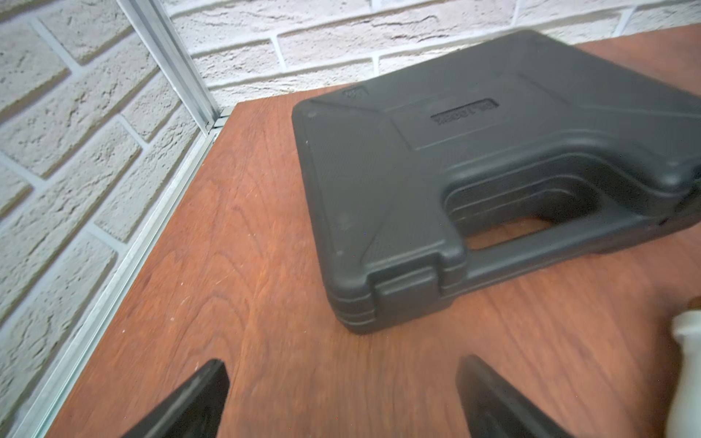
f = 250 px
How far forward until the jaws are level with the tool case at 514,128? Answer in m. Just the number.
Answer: 0.094
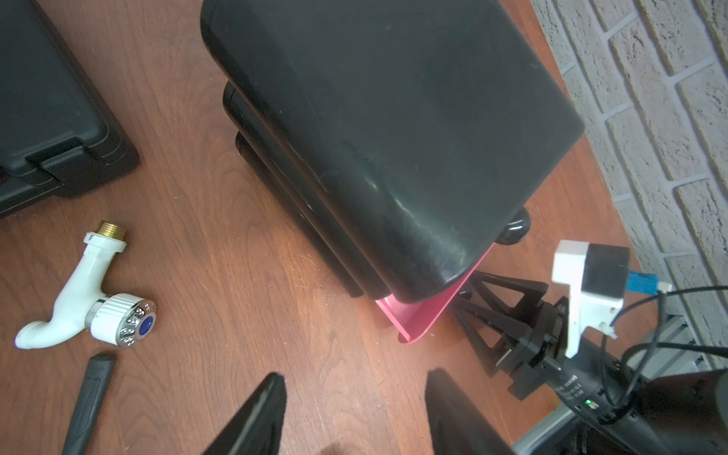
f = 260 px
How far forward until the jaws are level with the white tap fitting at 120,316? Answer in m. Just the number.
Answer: 0.094
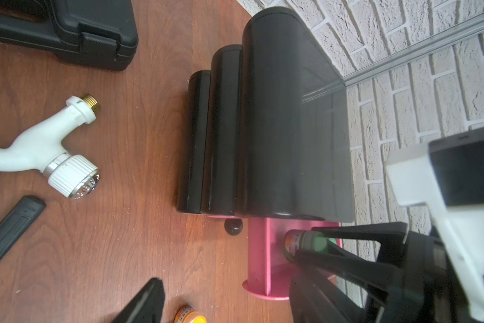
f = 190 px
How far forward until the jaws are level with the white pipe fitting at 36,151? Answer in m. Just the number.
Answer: 0.098
